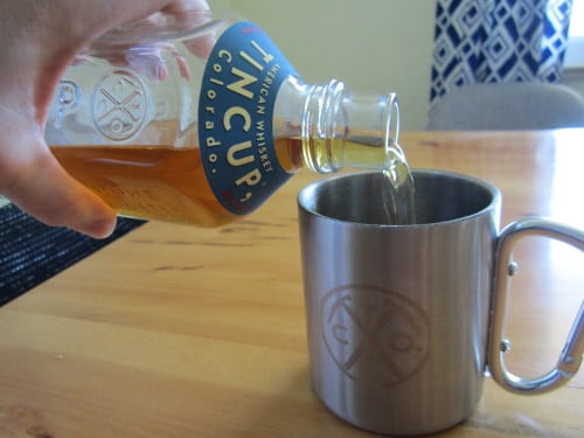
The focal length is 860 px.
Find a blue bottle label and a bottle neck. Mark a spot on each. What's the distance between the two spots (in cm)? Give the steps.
Blue bottle label: pixel (241, 118), depth ≈ 35.1 cm
Bottle neck: pixel (336, 126), depth ≈ 36.5 cm
Difference across the image ≈ 4.0 cm
Depth difference = 36.5 - 35.1 = 1.4 cm
Distance = sqrt(difference across the image^2 + depth difference^2) = sqrt(4.0^2 + 1.4^2) = 4.2 cm
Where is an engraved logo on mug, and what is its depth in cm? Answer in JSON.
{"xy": [374, 334], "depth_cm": 32.4}
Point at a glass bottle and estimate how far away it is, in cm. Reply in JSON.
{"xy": [203, 120], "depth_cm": 34.7}
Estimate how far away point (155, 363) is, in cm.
39.0
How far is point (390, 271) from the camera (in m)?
0.316
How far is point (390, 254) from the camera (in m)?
0.315
